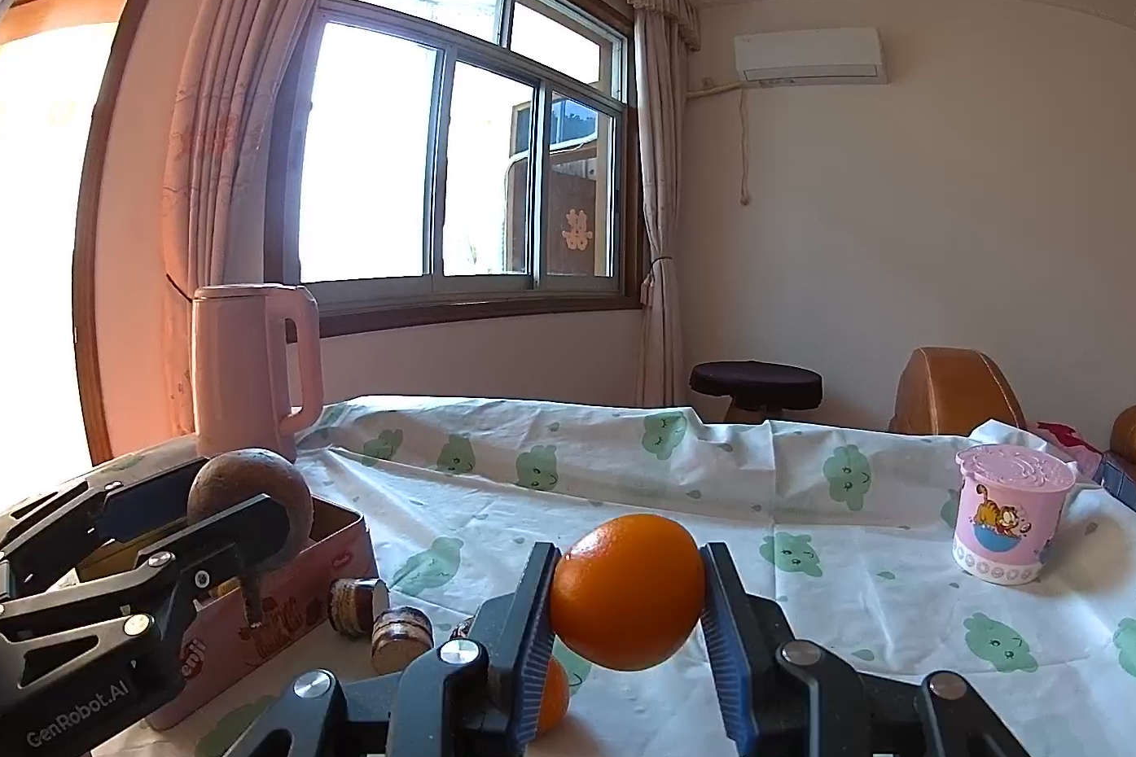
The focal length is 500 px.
Question: Rotating the image by a full turn, which half holds the pink cup located at x=1015, y=489, left or right? Format: JSON
Answer: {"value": "right"}

Question: When the orange located at x=629, y=584 is pulled away from the pink cup located at x=1015, y=489, which side of the orange located at x=629, y=584 goes first, left or right? Format: JSON
Answer: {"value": "left"}

Question: In a camera frame with z pointing forward, is the z-offset from the orange located at x=629, y=584 to the dark stool located at x=761, y=390 positive or negative? Format: JSON
Answer: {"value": "positive"}

Question: If you slide a sheet of paper down over the printed photo from its top edge, which of the orange located at x=629, y=584 or the dark stool located at x=761, y=390 gets hidden first? Format: JSON
Answer: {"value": "the dark stool"}

Question: In a nearest-first ordering of the pink cup located at x=1015, y=489 and the dark stool located at x=761, y=390 by distance from the camera, would placing the dark stool located at x=761, y=390 first be wrong or correct? Format: JSON
Answer: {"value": "wrong"}

Question: Would an on-camera flash light the orange located at x=629, y=584 more strongly than the pink cup located at x=1015, y=489? Format: JSON
Answer: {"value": "yes"}

